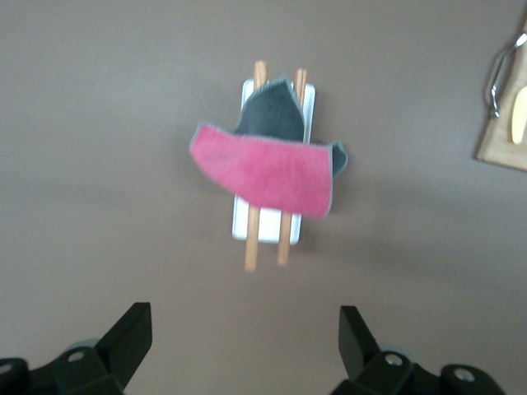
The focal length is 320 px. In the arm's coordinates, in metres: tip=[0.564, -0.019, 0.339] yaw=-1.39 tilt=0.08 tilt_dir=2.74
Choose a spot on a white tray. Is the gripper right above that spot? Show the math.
White tray: at (269, 217)
Where the gripper would land: (268, 206)
Offset right in the image ≈ 0.000 m
Offset up in the image ≈ -0.016 m
Image right, in the arm's axes = (cos(yaw), sin(yaw)) = (cos(-1.39), sin(-1.39)) = (0.180, -0.984)
Image up, in the arm's axes = (-sin(yaw), cos(yaw)) = (0.984, 0.180)
Move = offset right * image right + offset up * image up = 0.000 * (0.180, -0.984) + (-0.016) * (0.984, 0.180) = (-0.016, -0.003) m
New position = tip + move = (0.564, -0.019) + (-0.016, -0.003) = (0.548, -0.022) m
Distance to move = sqrt((-0.016)^2 + (-0.003)^2) = 0.016 m
Lined up (within 0.02 m)? 0.016 < 0.02, so yes
